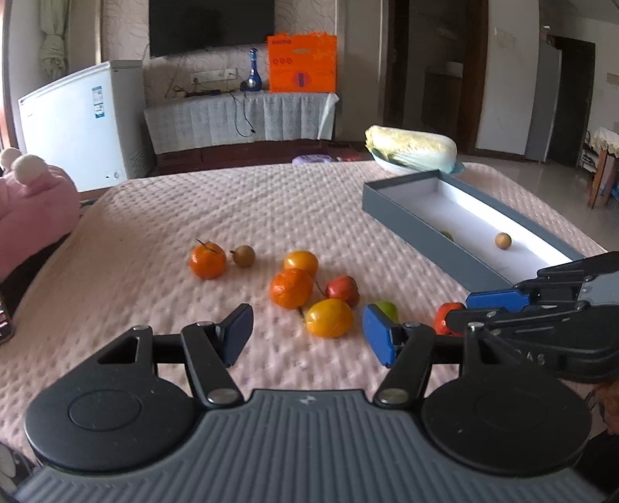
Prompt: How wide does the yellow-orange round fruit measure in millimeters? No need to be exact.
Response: 41

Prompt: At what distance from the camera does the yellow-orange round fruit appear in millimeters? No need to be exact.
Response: 224

